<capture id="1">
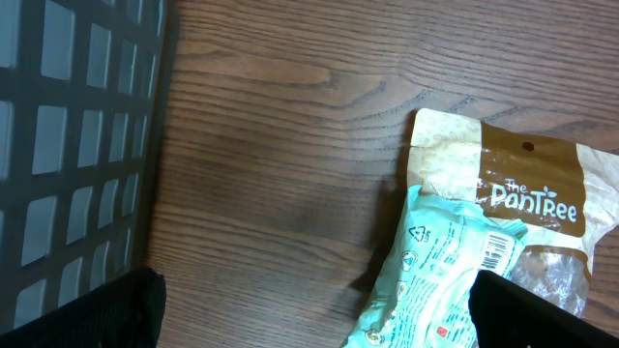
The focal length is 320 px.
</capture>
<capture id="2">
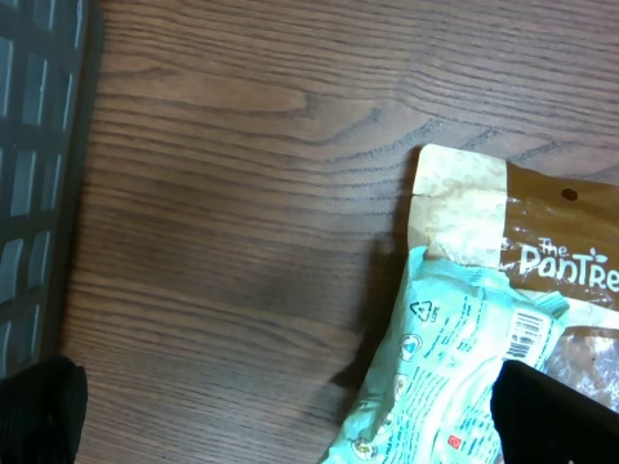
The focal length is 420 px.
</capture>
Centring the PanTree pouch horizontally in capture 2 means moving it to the left.
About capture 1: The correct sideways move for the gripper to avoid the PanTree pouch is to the left.
